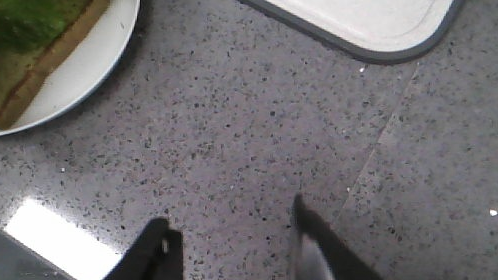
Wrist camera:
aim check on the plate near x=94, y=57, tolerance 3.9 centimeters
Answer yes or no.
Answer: no
